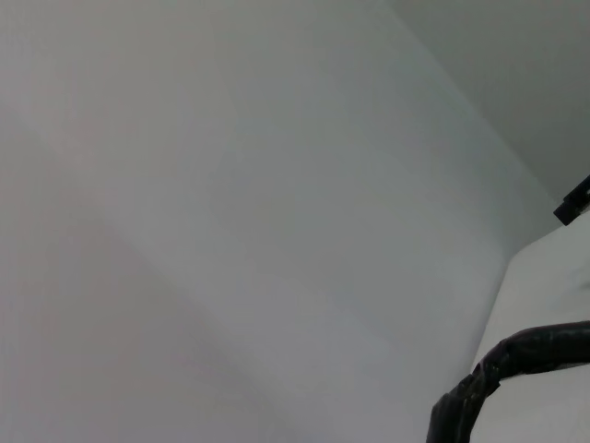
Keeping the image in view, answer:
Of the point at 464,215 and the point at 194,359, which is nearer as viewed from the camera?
the point at 194,359

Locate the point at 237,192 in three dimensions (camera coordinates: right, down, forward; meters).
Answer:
(-0.047, -0.029, 0.509)

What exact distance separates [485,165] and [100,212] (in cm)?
56.1

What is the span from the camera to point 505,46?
0.754 meters

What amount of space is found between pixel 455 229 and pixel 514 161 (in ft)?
0.680

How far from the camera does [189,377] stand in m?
0.405

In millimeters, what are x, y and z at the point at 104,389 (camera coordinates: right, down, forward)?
(-119, 107, 366)

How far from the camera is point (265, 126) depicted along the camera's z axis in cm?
56.7

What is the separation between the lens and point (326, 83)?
657 mm

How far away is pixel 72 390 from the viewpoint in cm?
35.4

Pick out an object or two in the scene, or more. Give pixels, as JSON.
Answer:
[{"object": "handle", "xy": [502, 370]}]

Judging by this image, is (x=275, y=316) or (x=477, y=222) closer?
(x=275, y=316)

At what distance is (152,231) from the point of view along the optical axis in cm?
44.0

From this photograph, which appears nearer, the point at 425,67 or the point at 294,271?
the point at 294,271

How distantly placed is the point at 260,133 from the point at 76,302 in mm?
256

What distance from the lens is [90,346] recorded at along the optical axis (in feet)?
1.223

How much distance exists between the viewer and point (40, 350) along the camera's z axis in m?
0.353

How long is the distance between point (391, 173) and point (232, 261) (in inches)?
10.52
